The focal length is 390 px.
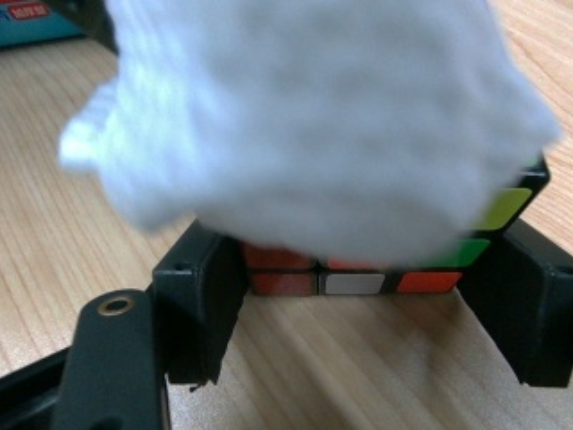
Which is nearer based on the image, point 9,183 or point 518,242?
point 518,242

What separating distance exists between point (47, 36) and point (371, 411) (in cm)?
19.0

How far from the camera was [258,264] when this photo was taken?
83mm

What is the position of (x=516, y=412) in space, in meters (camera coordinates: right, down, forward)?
(0.055, 0.048, 0.089)

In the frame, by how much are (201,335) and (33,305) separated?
74 millimetres

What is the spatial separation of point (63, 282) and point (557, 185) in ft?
0.512

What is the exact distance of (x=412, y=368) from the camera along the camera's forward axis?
96 millimetres

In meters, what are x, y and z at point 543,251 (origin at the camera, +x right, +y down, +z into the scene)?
(0.045, 0.006, 0.064)

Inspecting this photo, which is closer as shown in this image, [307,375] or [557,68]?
[307,375]

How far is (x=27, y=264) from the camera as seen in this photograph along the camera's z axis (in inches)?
4.71

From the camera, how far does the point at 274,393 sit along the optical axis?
0.314 feet

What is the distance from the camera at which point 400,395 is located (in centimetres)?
9.3

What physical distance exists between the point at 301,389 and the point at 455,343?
0.137ft

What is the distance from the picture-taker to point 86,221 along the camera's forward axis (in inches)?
4.98

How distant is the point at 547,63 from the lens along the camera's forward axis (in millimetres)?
153

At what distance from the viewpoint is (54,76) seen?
0.541ft

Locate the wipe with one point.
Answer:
[312, 115]

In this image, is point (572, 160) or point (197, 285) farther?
point (572, 160)
